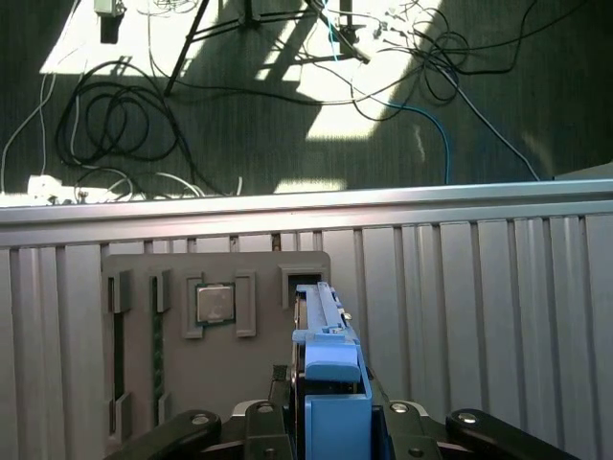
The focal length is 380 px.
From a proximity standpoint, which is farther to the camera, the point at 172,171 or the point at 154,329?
the point at 172,171

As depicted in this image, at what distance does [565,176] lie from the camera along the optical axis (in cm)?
128.9

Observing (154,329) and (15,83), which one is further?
(15,83)

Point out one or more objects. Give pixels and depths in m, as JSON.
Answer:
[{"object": "tray", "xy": [144, 355], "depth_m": 0.338}, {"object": "disk", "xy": [330, 383], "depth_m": 0.118}, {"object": "chip", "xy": [215, 304], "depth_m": 0.340}]

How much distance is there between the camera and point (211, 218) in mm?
360

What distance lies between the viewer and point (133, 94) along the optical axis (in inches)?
46.60

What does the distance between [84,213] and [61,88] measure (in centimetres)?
108.4

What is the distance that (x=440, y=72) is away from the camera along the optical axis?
1.283 metres

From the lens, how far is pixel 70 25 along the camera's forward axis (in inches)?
46.15

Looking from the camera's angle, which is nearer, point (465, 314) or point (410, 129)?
point (465, 314)

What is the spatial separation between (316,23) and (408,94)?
1.259 ft

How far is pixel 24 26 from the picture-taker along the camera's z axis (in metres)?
1.165

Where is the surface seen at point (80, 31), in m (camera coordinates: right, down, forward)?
(-0.708, -0.640, 1.174)

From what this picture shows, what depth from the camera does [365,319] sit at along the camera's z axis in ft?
1.219

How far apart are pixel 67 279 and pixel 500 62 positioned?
4.761ft

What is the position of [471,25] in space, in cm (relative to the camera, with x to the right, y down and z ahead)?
(56.9, -72.4, 129.3)

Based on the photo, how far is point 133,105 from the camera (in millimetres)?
1183

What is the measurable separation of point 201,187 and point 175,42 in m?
0.470
